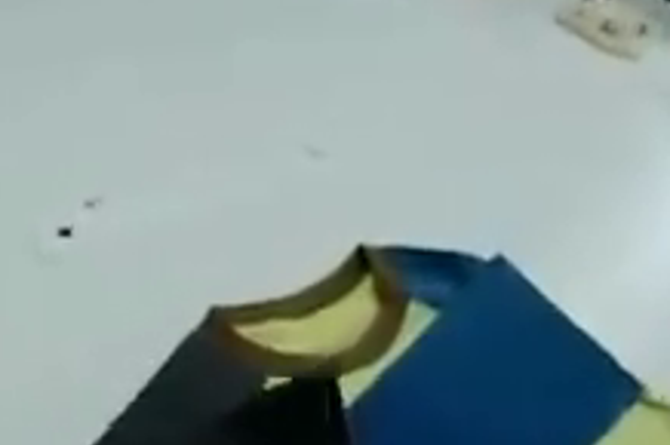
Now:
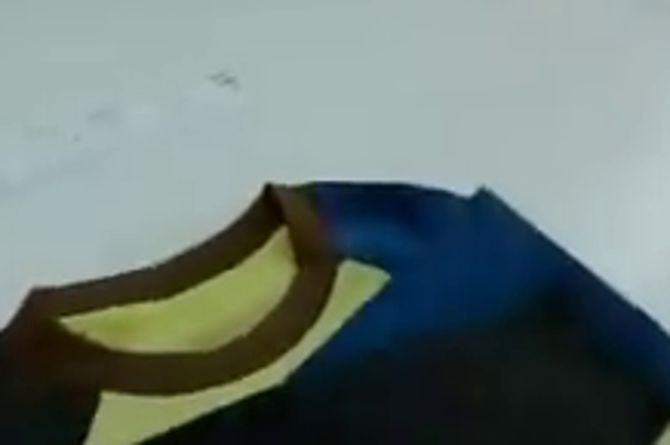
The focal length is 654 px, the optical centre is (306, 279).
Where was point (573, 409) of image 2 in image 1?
[553, 407]
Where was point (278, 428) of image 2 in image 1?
[377, 403]
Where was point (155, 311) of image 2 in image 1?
[292, 326]
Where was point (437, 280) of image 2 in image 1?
[467, 318]
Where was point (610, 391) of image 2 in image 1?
[577, 398]
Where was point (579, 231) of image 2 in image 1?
[564, 290]
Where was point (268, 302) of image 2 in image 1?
[362, 326]
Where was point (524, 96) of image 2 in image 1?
[530, 179]
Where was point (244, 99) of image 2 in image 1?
[328, 172]
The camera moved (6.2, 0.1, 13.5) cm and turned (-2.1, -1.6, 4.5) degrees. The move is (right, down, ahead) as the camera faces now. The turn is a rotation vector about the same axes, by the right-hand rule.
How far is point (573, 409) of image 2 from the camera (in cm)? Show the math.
In image 1: (553, 407)
Lens distortion: too large to triangulate
Estimated depth ~ 23.8 cm
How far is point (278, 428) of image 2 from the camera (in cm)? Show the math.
In image 1: (377, 403)
Lens distortion: small
Without the rotation = (377, 403) rotated by (2.1, 1.6, -4.5) degrees = (404, 372)
Shift in x = 404 - 278 = 126 px
Pixels from centre = 404 - 306 = 98 px
Depth = (focal length * move right - pixels from centre * move ahead) / shift = (654 * 6.2 - 98 * 13.5) / 126 = (4054.8 - 1323) / 126 = 2731.8 / 126 = 21.7 cm
